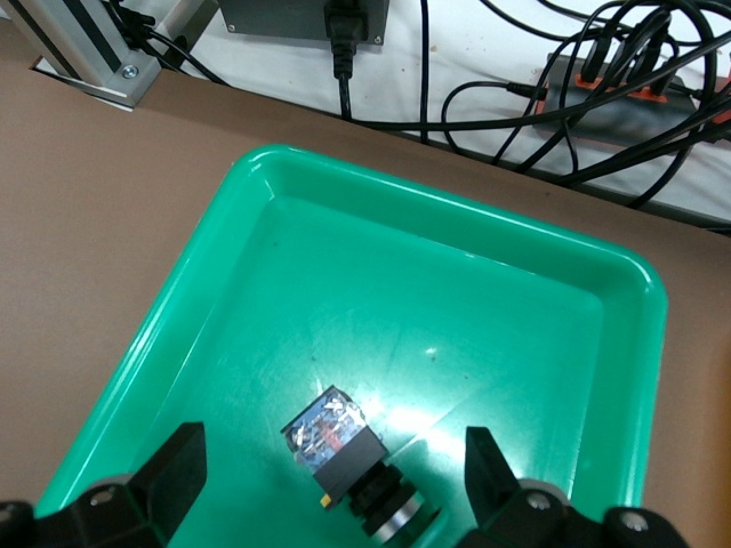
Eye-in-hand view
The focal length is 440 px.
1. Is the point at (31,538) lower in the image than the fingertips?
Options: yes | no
yes
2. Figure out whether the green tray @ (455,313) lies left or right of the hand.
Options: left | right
right
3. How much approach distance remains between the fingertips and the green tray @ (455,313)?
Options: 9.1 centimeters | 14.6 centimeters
9.1 centimeters
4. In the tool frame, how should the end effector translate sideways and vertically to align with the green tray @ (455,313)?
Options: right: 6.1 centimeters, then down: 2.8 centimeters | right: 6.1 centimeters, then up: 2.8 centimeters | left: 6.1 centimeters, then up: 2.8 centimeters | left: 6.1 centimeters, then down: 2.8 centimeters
right: 6.1 centimeters, then up: 2.8 centimeters
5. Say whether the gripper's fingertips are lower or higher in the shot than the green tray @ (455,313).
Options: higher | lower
lower
